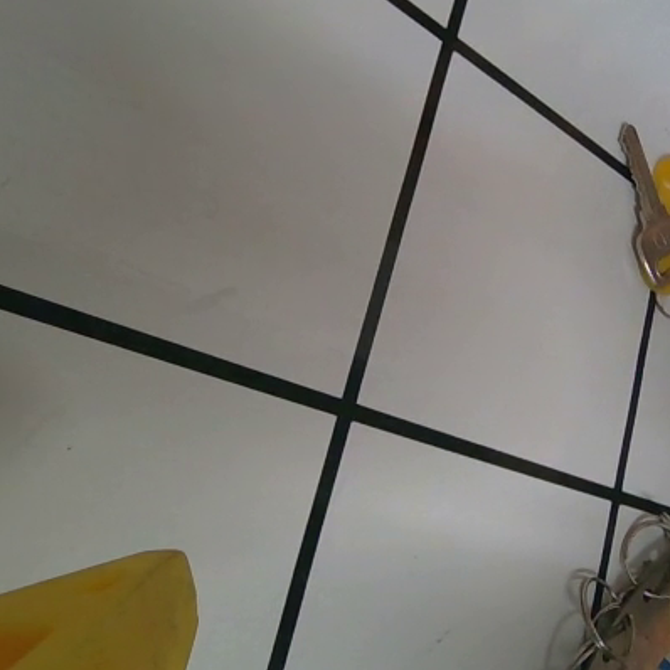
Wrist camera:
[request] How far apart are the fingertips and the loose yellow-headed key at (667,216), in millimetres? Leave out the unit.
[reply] 167
